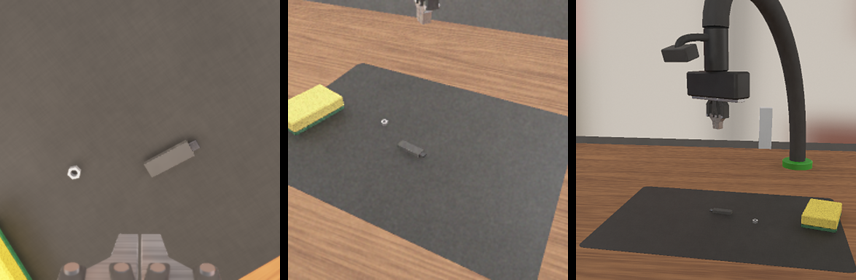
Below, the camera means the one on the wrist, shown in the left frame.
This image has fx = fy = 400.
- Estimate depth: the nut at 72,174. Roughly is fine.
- 13 in.
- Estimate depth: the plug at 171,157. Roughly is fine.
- 13 in.
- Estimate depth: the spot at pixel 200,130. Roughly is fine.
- 13 in.
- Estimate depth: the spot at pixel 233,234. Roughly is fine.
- 14 in.
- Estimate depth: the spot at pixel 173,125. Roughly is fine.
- 13 in.
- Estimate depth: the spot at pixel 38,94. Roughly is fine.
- 13 in.
